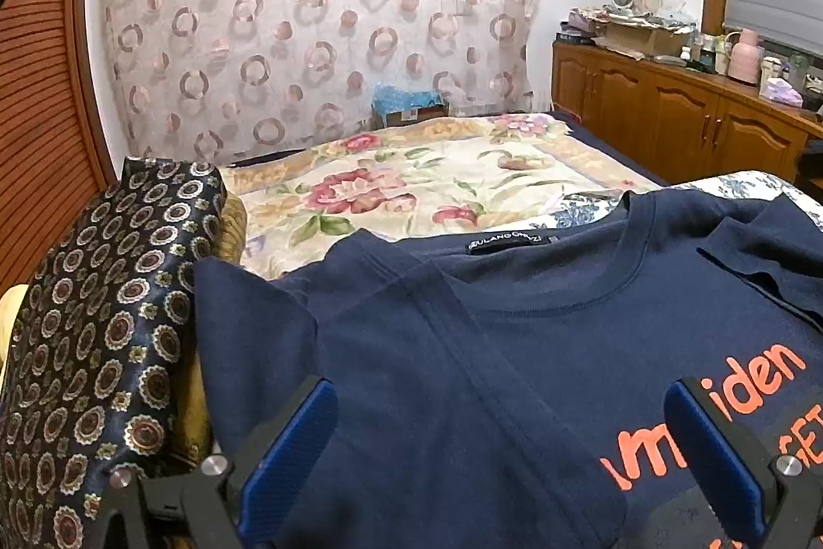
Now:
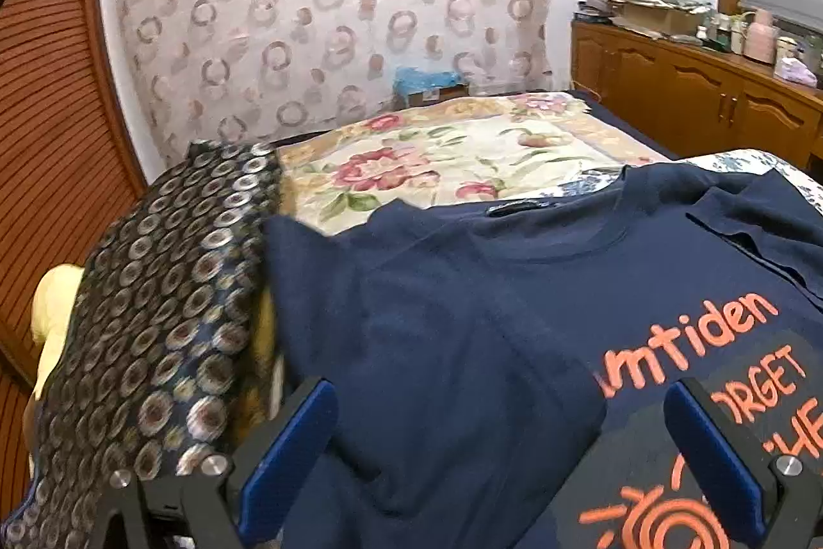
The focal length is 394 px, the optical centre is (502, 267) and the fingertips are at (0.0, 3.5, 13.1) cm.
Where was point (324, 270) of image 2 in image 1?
[265, 330]
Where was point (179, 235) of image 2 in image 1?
[100, 279]
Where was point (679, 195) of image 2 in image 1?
[690, 227]
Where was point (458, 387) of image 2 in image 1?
[437, 486]
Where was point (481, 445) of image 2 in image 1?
out of view
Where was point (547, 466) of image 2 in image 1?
out of view
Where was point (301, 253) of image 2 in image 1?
[236, 310]
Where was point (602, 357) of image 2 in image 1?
[615, 439]
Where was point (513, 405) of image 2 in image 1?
[508, 513]
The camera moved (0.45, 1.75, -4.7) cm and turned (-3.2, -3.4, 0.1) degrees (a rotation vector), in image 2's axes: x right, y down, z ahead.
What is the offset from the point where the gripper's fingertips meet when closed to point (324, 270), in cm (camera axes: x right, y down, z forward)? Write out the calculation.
In image 1: (265, 330)
Lens distortion: too large to triangulate
Depth ≈ 20.4 cm
Right of the camera ≈ -9.9 cm
Down from the camera ≈ 0.1 cm
Offset = (right, down, depth) - fingertips = (-9.9, 0.1, 20.4) - (0.0, 3.5, 13.1) = (-9.9, -3.4, 7.3) cm
Between the fingers? no
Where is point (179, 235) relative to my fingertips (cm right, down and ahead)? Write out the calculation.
In image 1: (100, 279)
Lens distortion: too large to triangulate
Depth ≈ 16.6 cm
Right of the camera ≈ -18.2 cm
Down from the camera ≈ -1.8 cm
Offset = (right, down, depth) - fingertips = (-18.2, -1.8, 16.6) - (0.0, 3.5, 13.1) = (-18.2, -5.3, 3.5) cm
Between the fingers? no
